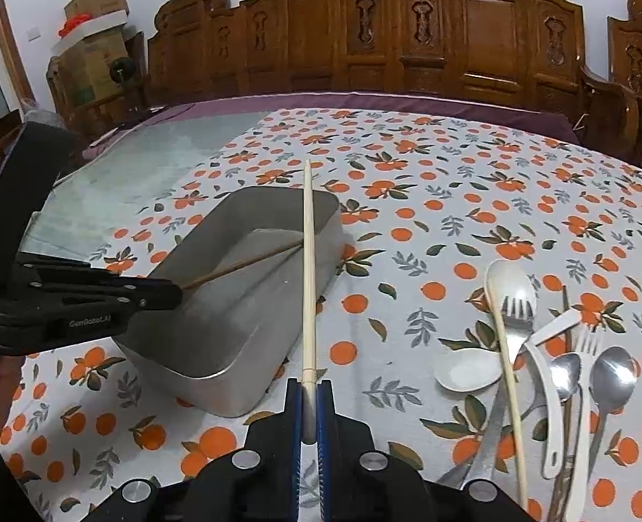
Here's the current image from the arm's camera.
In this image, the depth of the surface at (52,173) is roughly 5 inches.
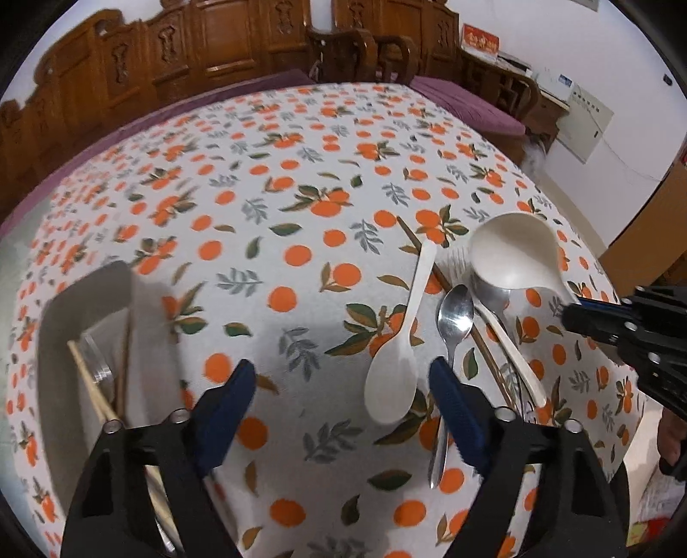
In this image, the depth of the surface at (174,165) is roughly 11 inches.
